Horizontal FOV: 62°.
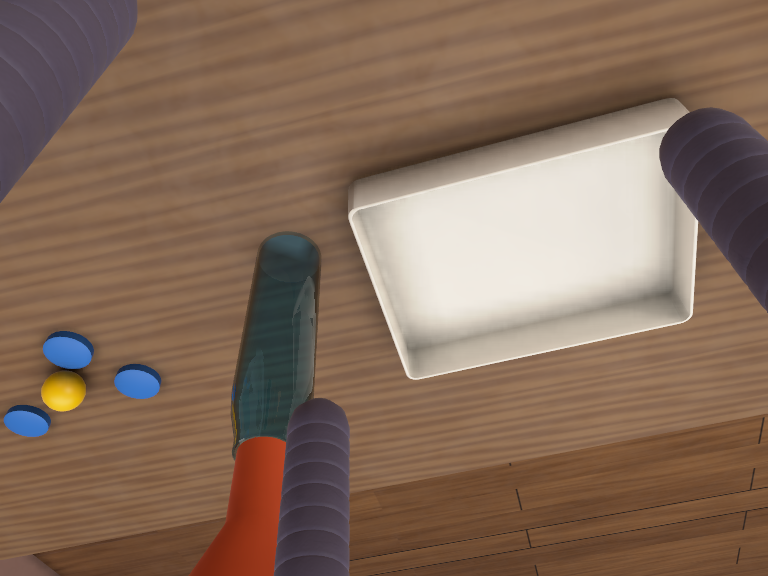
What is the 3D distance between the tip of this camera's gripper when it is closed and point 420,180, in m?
0.345

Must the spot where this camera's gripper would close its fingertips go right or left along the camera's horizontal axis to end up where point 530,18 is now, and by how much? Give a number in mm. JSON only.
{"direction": "right", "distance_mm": 102}

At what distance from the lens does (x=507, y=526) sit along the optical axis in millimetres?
2309

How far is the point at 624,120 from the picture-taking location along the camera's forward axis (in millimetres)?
464

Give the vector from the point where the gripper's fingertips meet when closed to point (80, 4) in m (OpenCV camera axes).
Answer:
(-0.039, -0.021, -0.055)

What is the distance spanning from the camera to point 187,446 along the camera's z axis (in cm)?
72.1

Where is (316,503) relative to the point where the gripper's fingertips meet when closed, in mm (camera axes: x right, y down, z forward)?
(-14, 67, 8)

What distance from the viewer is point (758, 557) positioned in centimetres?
254.3

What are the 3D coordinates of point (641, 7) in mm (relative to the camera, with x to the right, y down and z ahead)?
(175, -191, 433)

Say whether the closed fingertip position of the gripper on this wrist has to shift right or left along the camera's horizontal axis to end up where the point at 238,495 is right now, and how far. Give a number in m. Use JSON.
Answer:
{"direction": "left", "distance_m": 0.081}

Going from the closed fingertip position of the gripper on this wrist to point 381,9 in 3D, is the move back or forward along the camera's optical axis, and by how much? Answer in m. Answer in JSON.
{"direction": "forward", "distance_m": 0.287}

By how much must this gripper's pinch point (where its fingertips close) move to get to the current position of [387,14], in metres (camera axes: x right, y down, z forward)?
(0.004, -0.168, 0.289)

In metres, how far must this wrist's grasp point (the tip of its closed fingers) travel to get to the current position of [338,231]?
0.404

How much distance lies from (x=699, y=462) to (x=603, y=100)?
1980mm

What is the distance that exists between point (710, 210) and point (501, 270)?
466mm

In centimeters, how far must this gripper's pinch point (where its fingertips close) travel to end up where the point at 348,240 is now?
40.9

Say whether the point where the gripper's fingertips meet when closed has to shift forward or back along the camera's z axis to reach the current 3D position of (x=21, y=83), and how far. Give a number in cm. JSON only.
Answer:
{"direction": "back", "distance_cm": 7.2}

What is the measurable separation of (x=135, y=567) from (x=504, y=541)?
1389 mm

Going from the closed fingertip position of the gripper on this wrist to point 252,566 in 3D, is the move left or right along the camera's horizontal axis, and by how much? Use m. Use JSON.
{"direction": "left", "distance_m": 0.062}

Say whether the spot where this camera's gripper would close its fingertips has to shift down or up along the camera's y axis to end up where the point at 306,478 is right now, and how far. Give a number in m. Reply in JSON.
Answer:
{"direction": "down", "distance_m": 0.062}
